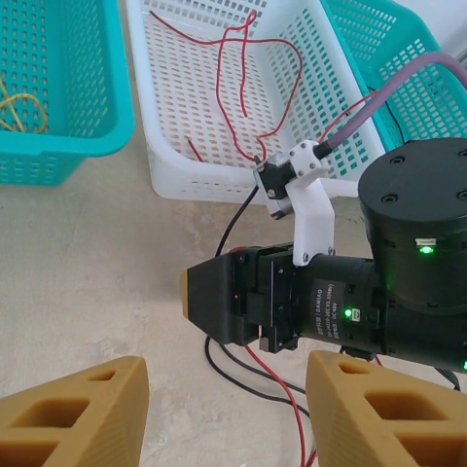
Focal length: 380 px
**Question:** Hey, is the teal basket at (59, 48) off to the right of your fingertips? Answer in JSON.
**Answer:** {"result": false}

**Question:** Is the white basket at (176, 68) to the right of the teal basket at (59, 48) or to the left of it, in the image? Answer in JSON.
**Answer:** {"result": "right"}

